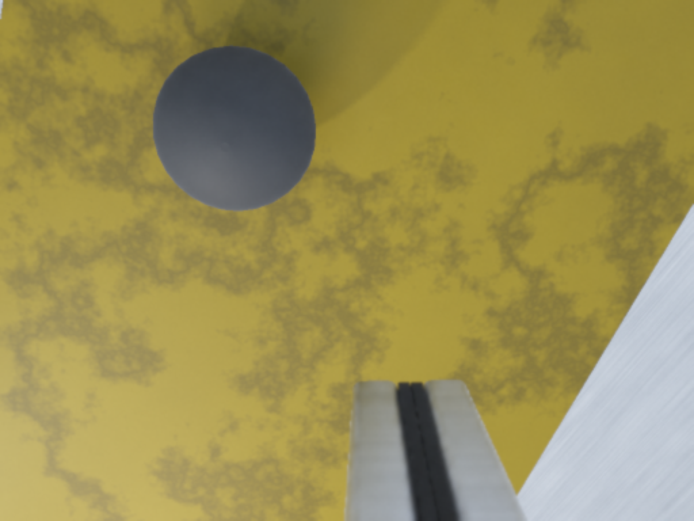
range the point at (614, 106) to the ball near (233, 128) (mm): 120
distance from camera to the ball near (233, 128) (mm): 133
sensor-to-point at (73, 40) distance (mm): 163
